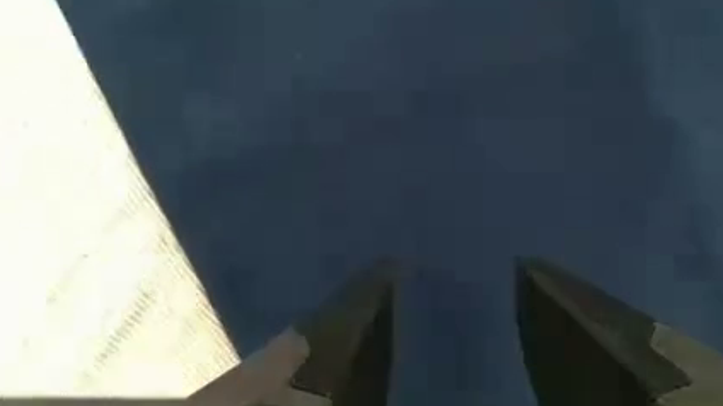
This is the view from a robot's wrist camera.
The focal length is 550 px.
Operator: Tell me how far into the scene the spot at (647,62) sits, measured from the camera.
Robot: ~16 centimetres
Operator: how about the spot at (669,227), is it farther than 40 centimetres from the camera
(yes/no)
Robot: no
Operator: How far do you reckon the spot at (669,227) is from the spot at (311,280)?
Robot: ~11 centimetres
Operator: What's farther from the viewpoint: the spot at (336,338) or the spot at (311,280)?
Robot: the spot at (311,280)
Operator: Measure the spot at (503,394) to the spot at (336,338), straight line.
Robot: ~9 centimetres
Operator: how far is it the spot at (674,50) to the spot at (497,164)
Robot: ~7 centimetres
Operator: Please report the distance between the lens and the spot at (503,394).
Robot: ~14 centimetres
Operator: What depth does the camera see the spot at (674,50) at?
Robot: ~16 centimetres
